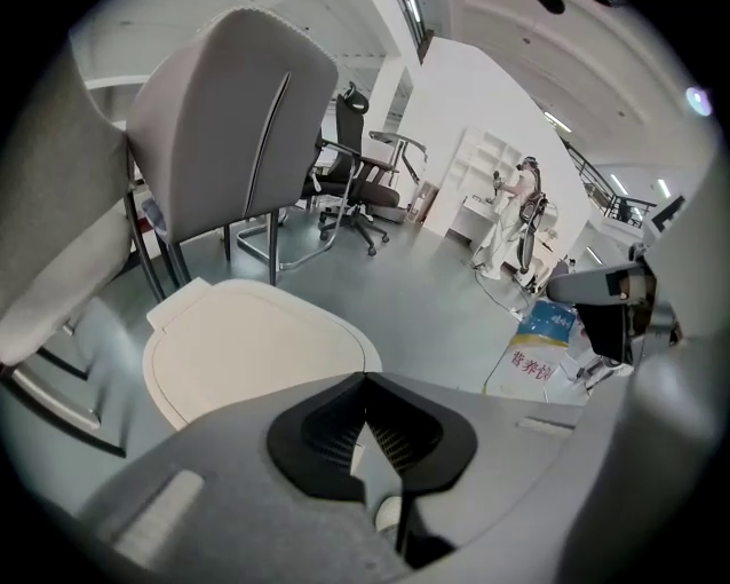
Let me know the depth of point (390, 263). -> Its depth is about 4.2 feet.
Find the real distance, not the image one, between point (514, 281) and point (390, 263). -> Around 8.1 feet, point to point.
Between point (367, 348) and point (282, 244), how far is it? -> I get 3.5 feet.
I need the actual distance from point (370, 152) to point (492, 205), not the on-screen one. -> It comes to 7.1 feet.
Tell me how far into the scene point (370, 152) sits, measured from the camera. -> I'd estimate 5.2 feet.
